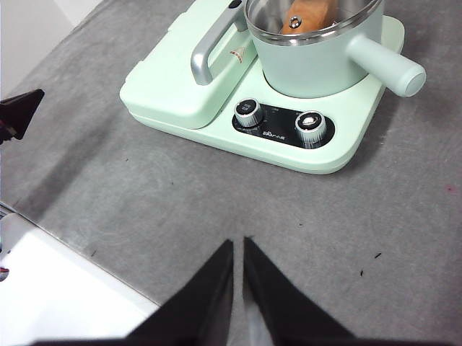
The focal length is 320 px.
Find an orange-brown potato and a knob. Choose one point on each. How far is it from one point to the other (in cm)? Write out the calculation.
Orange-brown potato: pixel (318, 14), depth ≈ 37.5 cm
Knob: pixel (247, 111), depth ≈ 40.8 cm
Gap across the image ≈ 13.2 cm
Depth gap = 40.8 - 37.5 = 3.3 cm
Total distance = sqrt(gap across the image^2 + depth gap^2) = sqrt(13.2^2 + 3.3^2) = 13.6 cm
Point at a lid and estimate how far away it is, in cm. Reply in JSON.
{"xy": [271, 18], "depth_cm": 40.8}
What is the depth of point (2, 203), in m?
0.568
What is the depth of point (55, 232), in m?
0.493
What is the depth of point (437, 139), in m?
0.390
